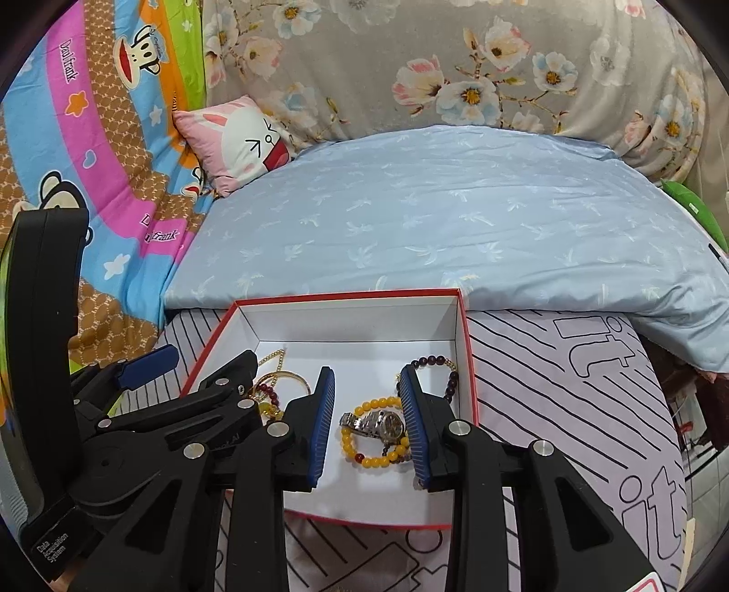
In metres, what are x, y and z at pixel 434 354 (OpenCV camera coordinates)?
(0.066, 0.046, 0.262)

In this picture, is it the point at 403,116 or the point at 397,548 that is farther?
the point at 403,116

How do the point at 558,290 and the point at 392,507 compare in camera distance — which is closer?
the point at 392,507

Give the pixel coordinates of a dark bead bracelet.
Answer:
(452,378)

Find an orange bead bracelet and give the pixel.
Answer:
(365, 459)

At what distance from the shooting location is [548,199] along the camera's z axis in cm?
40.5

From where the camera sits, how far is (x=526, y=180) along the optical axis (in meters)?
0.476

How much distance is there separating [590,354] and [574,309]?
5.9cm

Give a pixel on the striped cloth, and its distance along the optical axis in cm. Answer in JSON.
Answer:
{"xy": [570, 410], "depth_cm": 18.3}

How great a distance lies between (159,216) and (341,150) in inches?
23.14

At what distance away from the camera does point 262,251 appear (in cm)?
40.9

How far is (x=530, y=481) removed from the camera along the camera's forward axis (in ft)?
0.184

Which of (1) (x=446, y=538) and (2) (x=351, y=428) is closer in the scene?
(1) (x=446, y=538)

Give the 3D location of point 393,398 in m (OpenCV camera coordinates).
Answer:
(0.023, 0.077, 0.226)

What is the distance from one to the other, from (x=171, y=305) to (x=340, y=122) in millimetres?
838

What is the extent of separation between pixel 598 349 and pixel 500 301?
0.125m

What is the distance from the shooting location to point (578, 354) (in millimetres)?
220

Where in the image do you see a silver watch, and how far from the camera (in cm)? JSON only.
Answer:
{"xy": [378, 421], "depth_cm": 20.8}

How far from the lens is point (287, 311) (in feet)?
0.906

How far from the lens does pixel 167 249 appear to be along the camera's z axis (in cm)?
44.4

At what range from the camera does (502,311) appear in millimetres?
282
